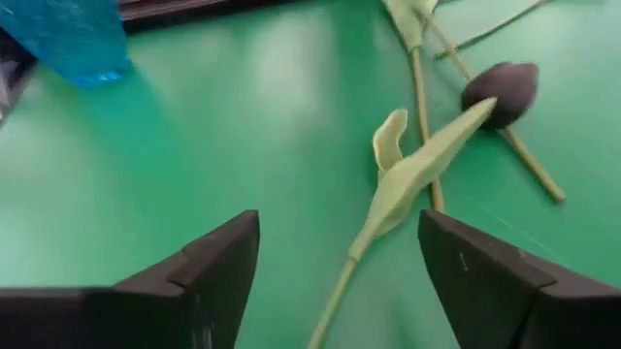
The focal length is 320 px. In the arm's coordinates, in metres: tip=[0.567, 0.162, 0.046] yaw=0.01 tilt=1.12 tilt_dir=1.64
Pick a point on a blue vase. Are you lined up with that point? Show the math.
Blue vase: at (70, 32)
Spot straight below the gripper: (344, 275)
Error right in the picture ≈ -0.186 m
Error up in the picture ≈ 0.171 m
Picture right, in the arm's axes = (cos(yaw), sin(yaw)) = (cos(0.01), sin(0.01)) = (1.000, 0.010)
Picture up, in the arm's axes = (-sin(yaw), cos(yaw)) = (-0.010, 1.000)
Move = error right × picture right + error up × picture up = -0.186 × (1.000, 0.010) + 0.171 × (-0.010, 1.000) = (-0.188, 0.169) m
New position = tip + move = (0.567, 0.162) + (-0.188, 0.169) = (0.379, 0.331) m
Distance to move = √((-0.188)² + 0.169²) = 0.253 m
Lined up (within 0.02 m)? 0.253 ≥ 0.02, so no
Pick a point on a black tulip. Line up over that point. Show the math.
Black tulip: at (506, 82)
Spot straight below the gripper: (344, 275)
Error right in the picture ≈ 0.094 m
Error up in the picture ≈ 0.089 m
Picture right, in the arm's axes = (cos(yaw), sin(yaw)) = (cos(0.01), sin(0.01)) = (1.000, 0.010)
Picture up, in the arm's axes = (-sin(yaw), cos(yaw)) = (-0.010, 1.000)
Move = error right × picture right + error up × picture up = 0.094 × (1.000, 0.010) + 0.089 × (-0.010, 1.000) = (0.093, 0.090) m
New position = tip + move = (0.567, 0.162) + (0.093, 0.090) = (0.660, 0.252) m
Distance to move = √(0.093² + 0.090²) = 0.129 m
Lined up already (within 0.02 m)? 0.129 ≥ 0.02, so no
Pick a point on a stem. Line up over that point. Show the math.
Stem: at (419, 78)
Spot straight below the gripper: (344, 275)
Error right in the picture ≈ 0.066 m
Error up in the picture ≈ 0.147 m
Picture right, in the arm's axes = (cos(yaw), sin(yaw)) = (cos(0.01), sin(0.01)) = (1.000, 0.010)
Picture up, in the arm's axes = (-sin(yaw), cos(yaw)) = (-0.010, 1.000)
Move = error right × picture right + error up × picture up = 0.066 × (1.000, 0.010) + 0.147 × (-0.010, 1.000) = (0.065, 0.148) m
New position = tip + move = (0.567, 0.162) + (0.065, 0.148) = (0.632, 0.310) m
Distance to move = √(0.065² + 0.148²) = 0.162 m
Lined up already (within 0.02 m)? 0.162 ≥ 0.02, so no
